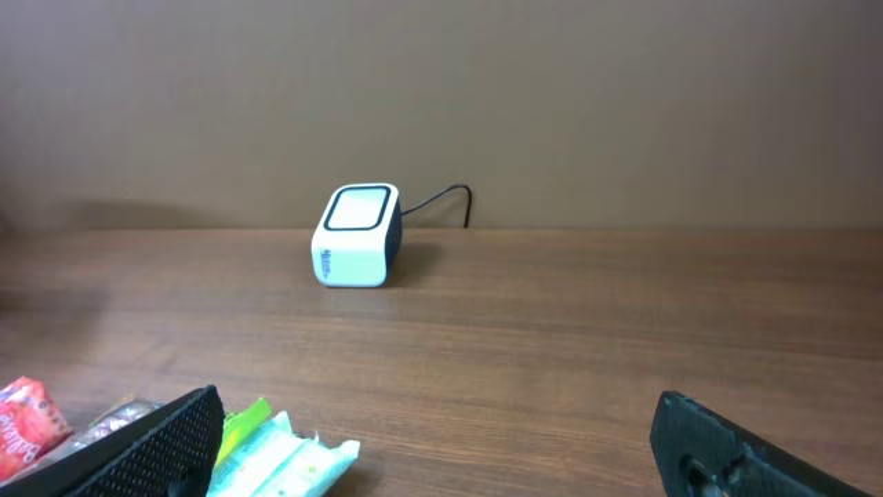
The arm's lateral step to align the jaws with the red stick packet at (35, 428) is 29.6 centimeters to the left.
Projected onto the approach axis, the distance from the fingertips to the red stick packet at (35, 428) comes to 16.7 centimeters.
